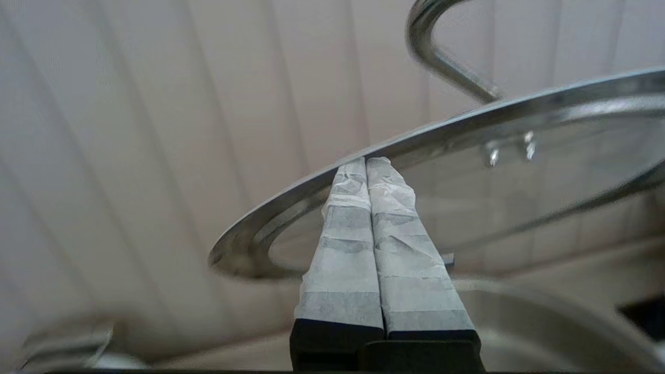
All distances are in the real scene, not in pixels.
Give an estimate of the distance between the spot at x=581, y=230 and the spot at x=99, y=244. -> 64 cm
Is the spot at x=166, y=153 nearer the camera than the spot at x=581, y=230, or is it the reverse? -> The spot at x=166, y=153
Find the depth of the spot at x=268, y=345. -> 48 cm
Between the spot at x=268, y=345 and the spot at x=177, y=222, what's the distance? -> 21 cm
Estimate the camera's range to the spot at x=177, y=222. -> 41 cm
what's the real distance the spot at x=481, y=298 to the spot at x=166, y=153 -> 38 cm
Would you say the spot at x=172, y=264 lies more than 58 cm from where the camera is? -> No
